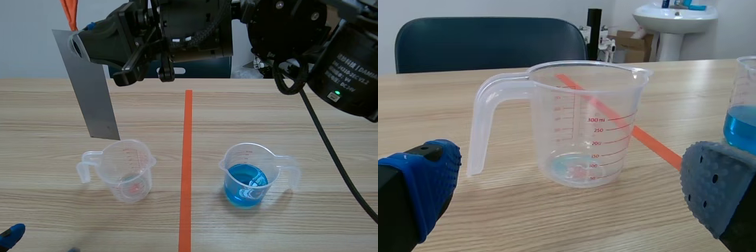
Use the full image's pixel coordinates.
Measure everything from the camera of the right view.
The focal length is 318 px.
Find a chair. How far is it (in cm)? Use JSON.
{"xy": [490, 40], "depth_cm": 73.7}
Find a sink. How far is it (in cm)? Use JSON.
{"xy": [675, 17], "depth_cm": 213.2}
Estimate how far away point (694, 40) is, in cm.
239.0
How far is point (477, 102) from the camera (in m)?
0.241
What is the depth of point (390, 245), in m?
0.088
